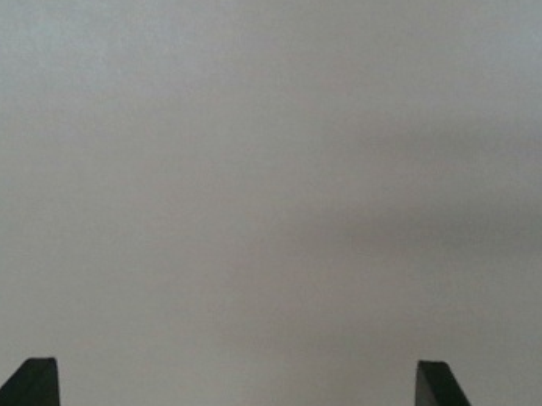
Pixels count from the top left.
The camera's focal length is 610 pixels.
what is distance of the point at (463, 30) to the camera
It's roughly 0.582 metres from the lens.
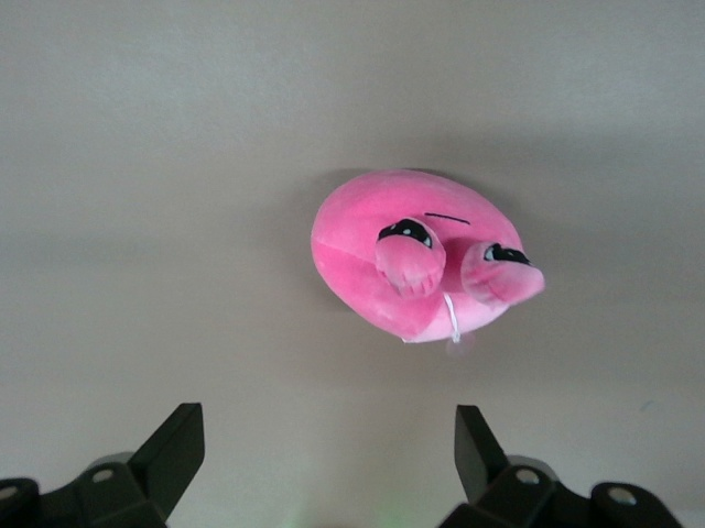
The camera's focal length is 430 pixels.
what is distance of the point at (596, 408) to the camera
It's roughly 0.526 metres from the lens.
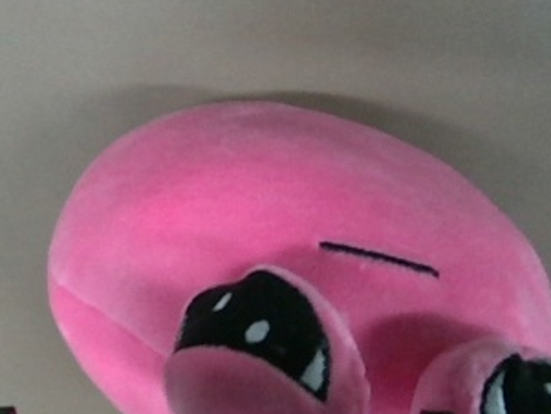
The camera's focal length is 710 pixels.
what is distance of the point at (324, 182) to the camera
It's roughly 0.193 metres from the lens.
